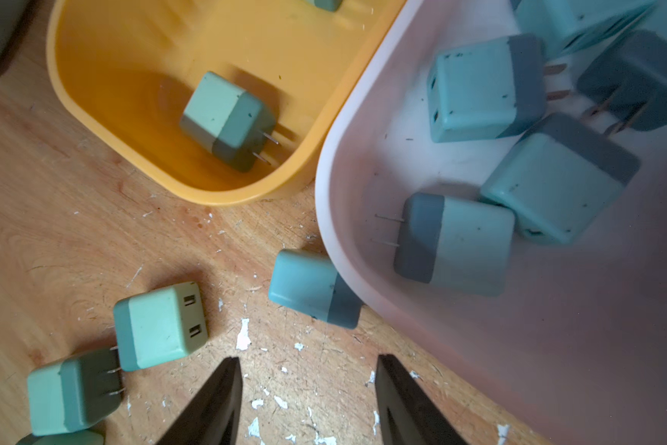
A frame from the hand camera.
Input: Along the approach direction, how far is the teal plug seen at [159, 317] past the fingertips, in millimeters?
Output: 50 millimeters.
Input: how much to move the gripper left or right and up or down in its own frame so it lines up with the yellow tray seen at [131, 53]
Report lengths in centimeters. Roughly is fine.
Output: 12 centimeters to the left / 11 centimeters up.
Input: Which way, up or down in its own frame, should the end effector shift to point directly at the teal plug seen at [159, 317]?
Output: Down.
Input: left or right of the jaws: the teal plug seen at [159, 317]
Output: Left.
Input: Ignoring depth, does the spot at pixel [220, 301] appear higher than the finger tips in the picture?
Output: Yes.
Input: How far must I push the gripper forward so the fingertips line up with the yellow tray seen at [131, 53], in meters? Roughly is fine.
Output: 0.13 meters.
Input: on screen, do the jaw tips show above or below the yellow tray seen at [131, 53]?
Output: Below.
